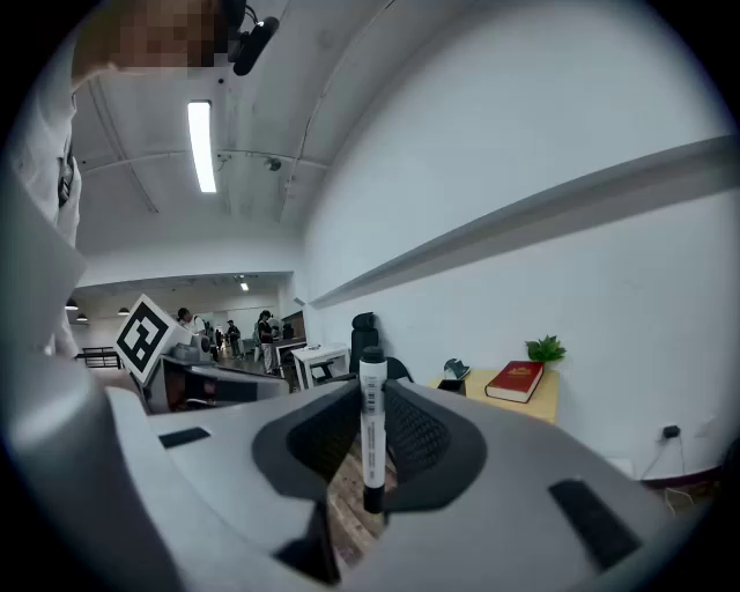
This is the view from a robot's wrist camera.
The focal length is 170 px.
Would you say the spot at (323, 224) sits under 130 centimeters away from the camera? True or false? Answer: false
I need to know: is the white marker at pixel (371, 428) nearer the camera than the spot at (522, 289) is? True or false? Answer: true
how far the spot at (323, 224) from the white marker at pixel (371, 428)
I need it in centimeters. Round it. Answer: 248
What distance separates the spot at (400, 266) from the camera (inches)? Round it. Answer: 52
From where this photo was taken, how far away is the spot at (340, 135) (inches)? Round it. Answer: 61
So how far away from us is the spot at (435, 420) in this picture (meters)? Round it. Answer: 0.06
